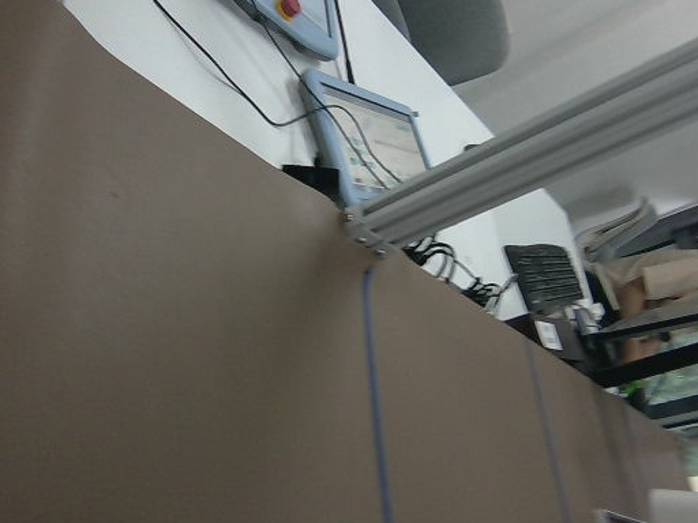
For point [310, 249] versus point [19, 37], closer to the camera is point [19, 37].
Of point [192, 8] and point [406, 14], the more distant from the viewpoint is point [406, 14].
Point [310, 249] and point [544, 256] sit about 103.6 centimetres from each other.
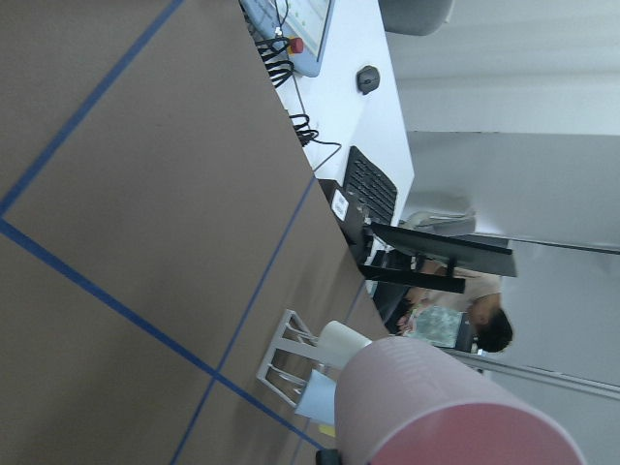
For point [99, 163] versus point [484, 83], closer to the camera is point [99, 163].
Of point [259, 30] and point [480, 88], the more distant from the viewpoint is point [480, 88].
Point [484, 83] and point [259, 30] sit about 194.0 centimetres from each other.
